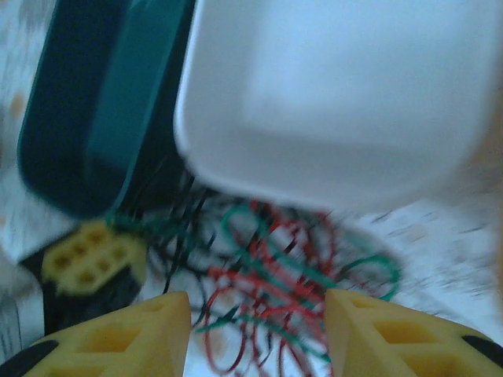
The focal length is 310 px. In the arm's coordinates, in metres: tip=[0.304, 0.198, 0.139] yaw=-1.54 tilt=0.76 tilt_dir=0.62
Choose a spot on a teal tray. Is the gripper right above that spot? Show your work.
Teal tray: pixel (97, 137)
Where the gripper would land: (344, 268)
Error right in the picture ~ -0.253 m
Error up in the picture ~ 0.133 m
Picture right, in the arm's axes = (cos(yaw), sin(yaw)) = (cos(-1.54), sin(-1.54)) = (0.031, -1.000)
Picture up, in the arm's axes = (-sin(yaw), cos(yaw)) = (1.000, 0.031)
Move = error right * picture right + error up * picture up = -0.253 * (0.031, -1.000) + 0.133 * (1.000, 0.031) = (0.125, 0.257) m
New position = tip + move = (0.304, 0.198) + (0.125, 0.257) = (0.429, 0.455) m
Distance to move = sqrt(0.125**2 + 0.257**2) = 0.286 m
Lined up (within 0.02 m)? 0.286 >= 0.02, so no
